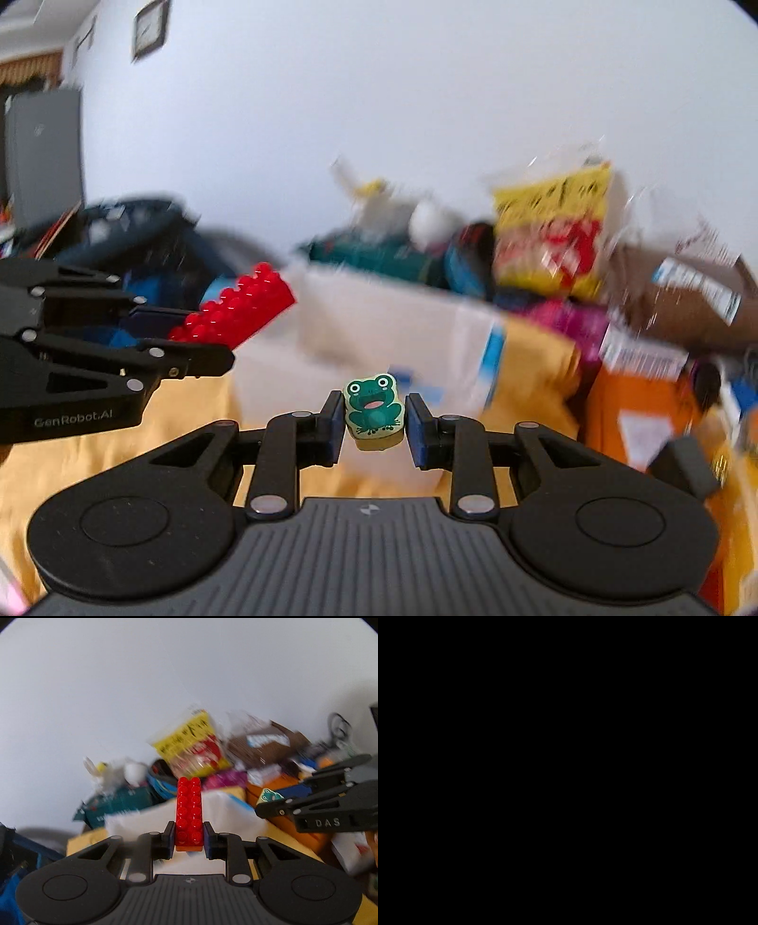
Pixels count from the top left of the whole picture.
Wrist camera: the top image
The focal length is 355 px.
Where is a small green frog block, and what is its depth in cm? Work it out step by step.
Location: (372, 411)
Opposite edges: (366, 378), (384, 450)
Apparent size = sqrt((384 - 366)^2 + (450 - 378)^2) = 74 px
Physical size ≈ 2.9 cm
Depth = focal length * physical size / apparent size = 355 * 2.9 / 74 = 13.9 cm
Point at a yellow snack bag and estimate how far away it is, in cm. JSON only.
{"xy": [552, 236], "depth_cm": 52.1}
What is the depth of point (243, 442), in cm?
8.8
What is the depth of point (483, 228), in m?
0.666
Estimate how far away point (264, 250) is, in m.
1.090
